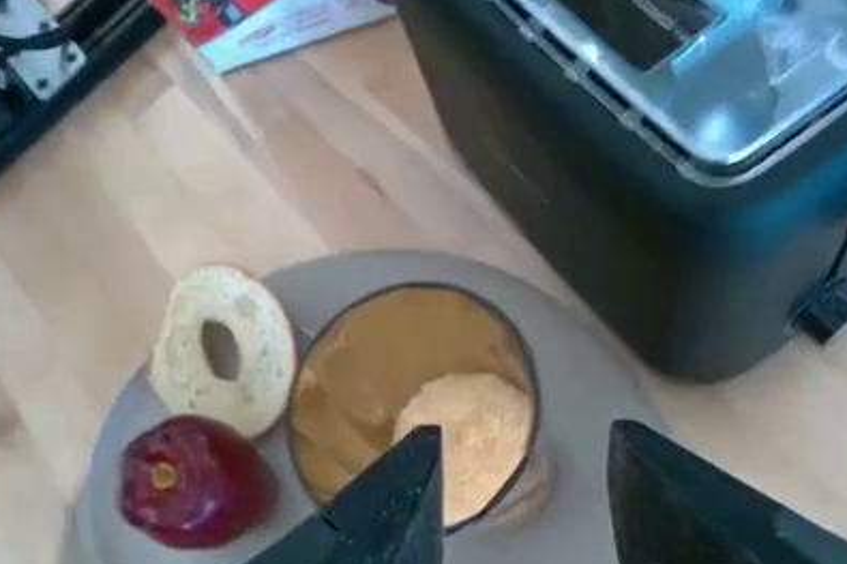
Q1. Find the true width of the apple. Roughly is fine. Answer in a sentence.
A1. I'd say 8 cm.

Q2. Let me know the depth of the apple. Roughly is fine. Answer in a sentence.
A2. That's 34 cm.

